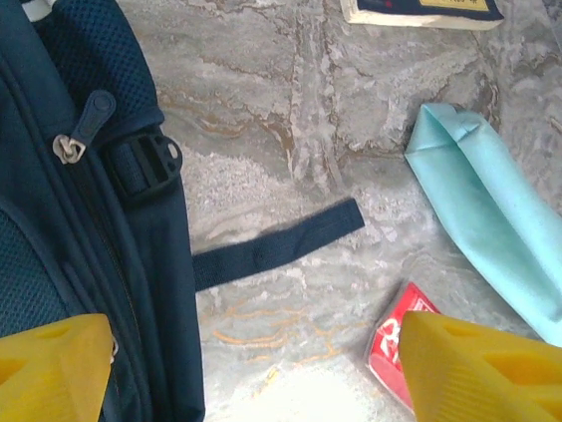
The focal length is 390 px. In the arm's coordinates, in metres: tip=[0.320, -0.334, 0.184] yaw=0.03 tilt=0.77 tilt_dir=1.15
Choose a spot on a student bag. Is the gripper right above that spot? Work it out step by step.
Student bag: pixel (13, 197)
Where the gripper would land: (165, 306)
Error right in the image ≈ -0.070 m
Error up in the image ≈ 0.047 m
Image right, in the arm's axes = (cos(yaw), sin(yaw)) = (cos(0.03), sin(0.03)) = (1.000, 0.030)
Image up, in the arm's axes = (-sin(yaw), cos(yaw)) = (-0.030, 1.000)
Move = error right * image right + error up * image up = -0.070 * (1.000, 0.030) + 0.047 * (-0.030, 1.000) = (-0.071, 0.045) m
Goal = tip + move = (0.320, -0.334) + (-0.071, 0.045) = (0.249, -0.289) m
Length of the move = sqrt((-0.071)^2 + 0.045^2) = 0.084 m
Lined up (within 0.02 m)? 0.084 >= 0.02, so no
